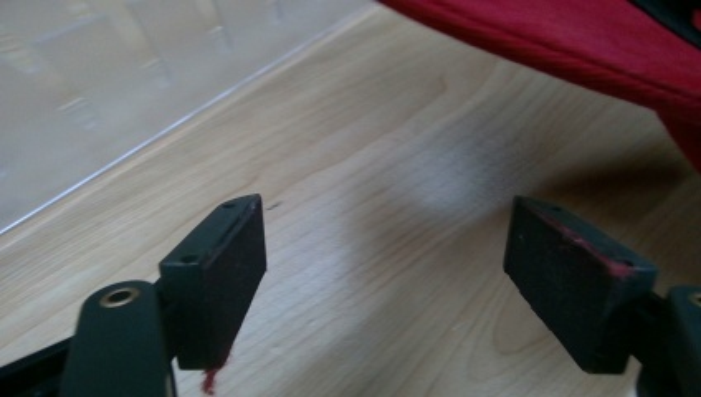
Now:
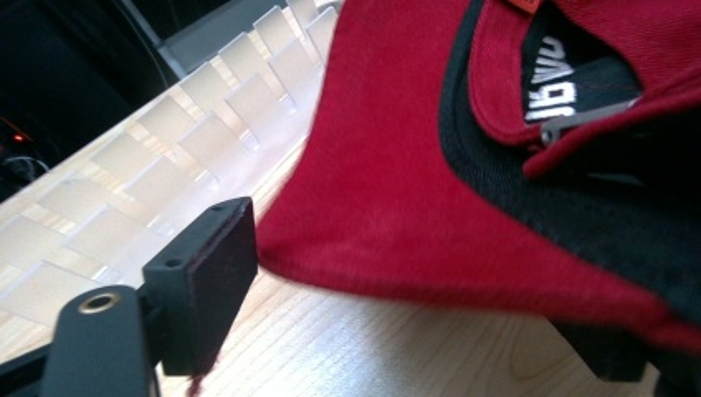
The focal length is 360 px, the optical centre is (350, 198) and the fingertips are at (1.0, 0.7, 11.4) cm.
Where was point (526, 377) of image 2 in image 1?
[509, 352]
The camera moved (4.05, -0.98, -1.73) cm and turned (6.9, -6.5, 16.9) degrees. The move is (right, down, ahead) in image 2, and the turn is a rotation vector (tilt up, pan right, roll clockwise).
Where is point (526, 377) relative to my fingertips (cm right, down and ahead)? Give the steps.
Match in image 1: (509, 352)
Lens distortion: small
Corrected for the turn = (509, 352) rotated by (-6.9, 6.5, -16.9) degrees = (622, 351)
Parallax in x = 622 - 526 = 96 px
Pixels from centre = 622 - 350 = 272 px
Depth = (focal length × move right - pixels from centre × move ahead) / parallax = (360 × 4.05 - 272 × (-1.73)) / 96 = (1458 - (-470.56)) / 96 = 1928.56 / 96 = 20.1 cm
Right of the camera = (x - centre x) × depth / focal length = (526 - 350) × 20.1 / 360 = 9.8 cm
Down from the camera = (y - centre y) × depth / focal length = (377 - 198) × 20.1 / 360 = 10.0 cm
Offset = (right, down, depth) - fingertips = (9.8, 10.0, 20.1) - (1.0, 0.7, 11.4) = (8.8, 9.3, 8.7) cm
If I closed now, would that point be between the fingertips? no
